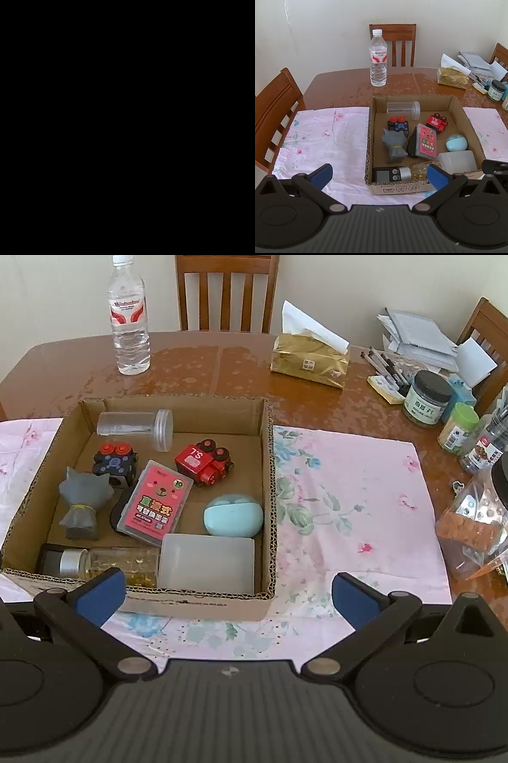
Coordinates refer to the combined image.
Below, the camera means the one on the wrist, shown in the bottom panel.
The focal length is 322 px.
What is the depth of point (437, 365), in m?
0.867
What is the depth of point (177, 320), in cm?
116.8
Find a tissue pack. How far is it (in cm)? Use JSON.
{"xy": [310, 361], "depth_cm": 48.2}
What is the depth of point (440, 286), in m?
0.893
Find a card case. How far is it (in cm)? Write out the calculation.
Position in the image: (157, 502)
Edges: (131, 493), (180, 515)
Size in pixels = √((180 - 131)² + (515 - 493)²) = 54 px
Real size ≈ 5.5 cm
Depth = focal length · real size / size in pixels = 322 · 5.5 / 54 = 32.8 cm
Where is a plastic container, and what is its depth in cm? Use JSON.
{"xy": [207, 563], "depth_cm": 26.8}
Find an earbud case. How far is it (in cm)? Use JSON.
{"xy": [233, 515], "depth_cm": 30.9}
